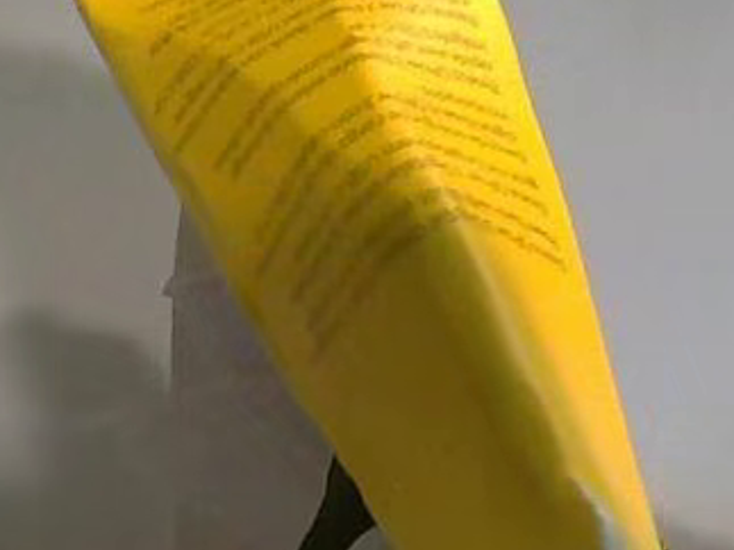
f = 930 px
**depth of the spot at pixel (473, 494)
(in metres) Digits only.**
0.064

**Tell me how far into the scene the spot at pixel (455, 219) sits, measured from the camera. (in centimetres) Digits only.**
6.6

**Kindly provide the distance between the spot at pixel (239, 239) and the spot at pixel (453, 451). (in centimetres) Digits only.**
2.5

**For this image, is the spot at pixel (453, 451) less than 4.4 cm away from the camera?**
No

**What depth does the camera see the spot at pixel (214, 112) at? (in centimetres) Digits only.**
8.1

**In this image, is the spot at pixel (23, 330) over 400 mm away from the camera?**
No

